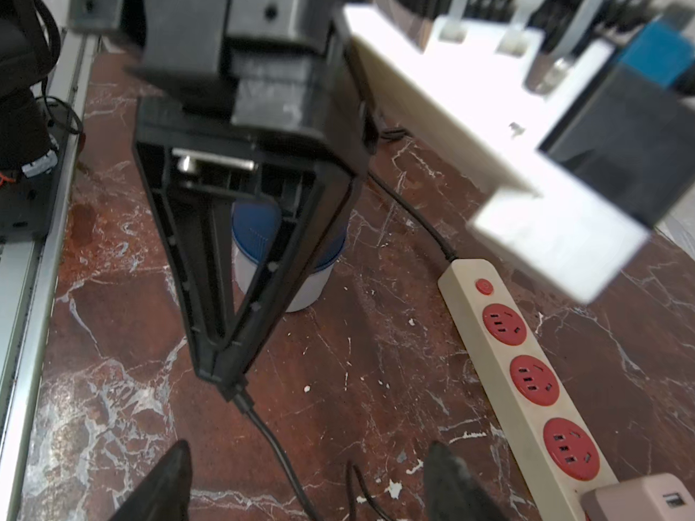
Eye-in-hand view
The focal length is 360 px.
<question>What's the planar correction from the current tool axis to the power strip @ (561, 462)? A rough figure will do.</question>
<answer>17cm to the right, then 14cm down.</answer>
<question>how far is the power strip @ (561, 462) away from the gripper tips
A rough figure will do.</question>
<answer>About 24cm.</answer>
